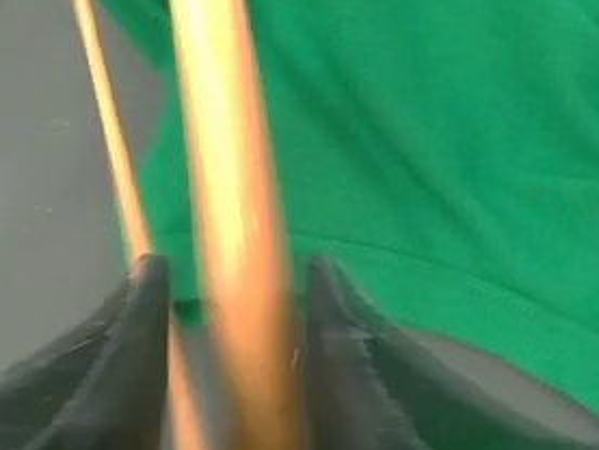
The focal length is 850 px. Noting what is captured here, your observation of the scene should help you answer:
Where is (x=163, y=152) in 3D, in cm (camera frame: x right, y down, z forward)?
(-5.5, -3.0, 34.1)

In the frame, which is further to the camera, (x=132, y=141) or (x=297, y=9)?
(x=132, y=141)

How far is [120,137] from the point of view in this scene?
34.7cm

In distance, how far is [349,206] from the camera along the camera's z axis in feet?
0.990

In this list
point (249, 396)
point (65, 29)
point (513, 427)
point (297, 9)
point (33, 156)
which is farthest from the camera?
point (65, 29)

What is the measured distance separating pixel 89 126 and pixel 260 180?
252 millimetres

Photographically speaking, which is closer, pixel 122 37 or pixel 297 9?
pixel 297 9

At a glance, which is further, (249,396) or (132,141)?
(132,141)

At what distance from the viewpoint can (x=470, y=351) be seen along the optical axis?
305 millimetres

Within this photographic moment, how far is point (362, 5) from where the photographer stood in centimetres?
28.6

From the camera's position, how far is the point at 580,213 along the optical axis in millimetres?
288

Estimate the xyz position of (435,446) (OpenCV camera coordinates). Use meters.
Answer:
(0.011, 0.019, 0.074)

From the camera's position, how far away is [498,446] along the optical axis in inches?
2.88

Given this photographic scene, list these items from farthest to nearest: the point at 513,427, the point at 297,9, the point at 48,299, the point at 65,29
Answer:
the point at 65,29
the point at 48,299
the point at 297,9
the point at 513,427

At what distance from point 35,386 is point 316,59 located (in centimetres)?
22.2

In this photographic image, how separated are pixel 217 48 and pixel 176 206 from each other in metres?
0.210

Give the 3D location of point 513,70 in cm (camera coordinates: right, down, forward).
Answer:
(7.4, -5.4, 29.3)

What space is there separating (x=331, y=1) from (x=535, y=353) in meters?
0.138

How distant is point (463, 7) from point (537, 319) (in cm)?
10.9

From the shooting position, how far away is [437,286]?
0.304 meters

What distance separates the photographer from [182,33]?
122mm

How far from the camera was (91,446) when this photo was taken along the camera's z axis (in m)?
0.073

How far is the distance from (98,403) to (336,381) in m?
0.025
